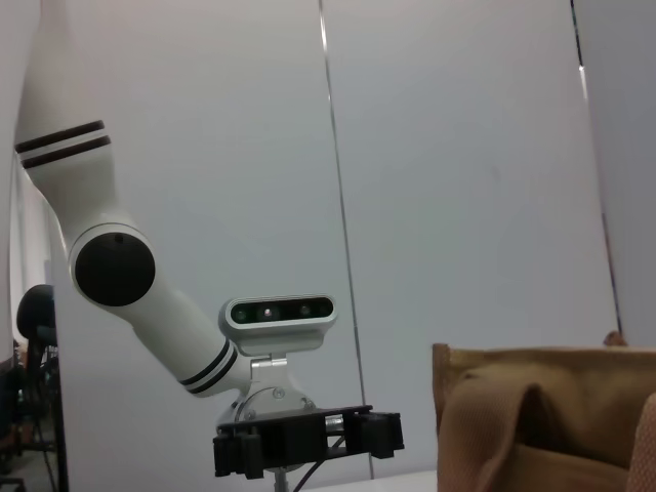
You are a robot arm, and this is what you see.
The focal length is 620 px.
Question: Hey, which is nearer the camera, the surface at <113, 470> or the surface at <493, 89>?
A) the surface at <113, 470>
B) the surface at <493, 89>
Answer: A)

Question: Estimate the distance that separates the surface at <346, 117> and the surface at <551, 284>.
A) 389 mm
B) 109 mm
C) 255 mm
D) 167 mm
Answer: A)

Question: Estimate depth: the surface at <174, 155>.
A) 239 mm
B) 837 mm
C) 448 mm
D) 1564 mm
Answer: B)

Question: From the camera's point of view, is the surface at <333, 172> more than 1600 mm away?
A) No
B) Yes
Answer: A)

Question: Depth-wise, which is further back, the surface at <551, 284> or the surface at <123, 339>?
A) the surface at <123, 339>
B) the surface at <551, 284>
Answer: B)

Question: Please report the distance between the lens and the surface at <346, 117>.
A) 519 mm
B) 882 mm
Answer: B)

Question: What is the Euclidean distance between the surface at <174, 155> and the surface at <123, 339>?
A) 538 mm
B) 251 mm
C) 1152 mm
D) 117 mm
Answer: B)

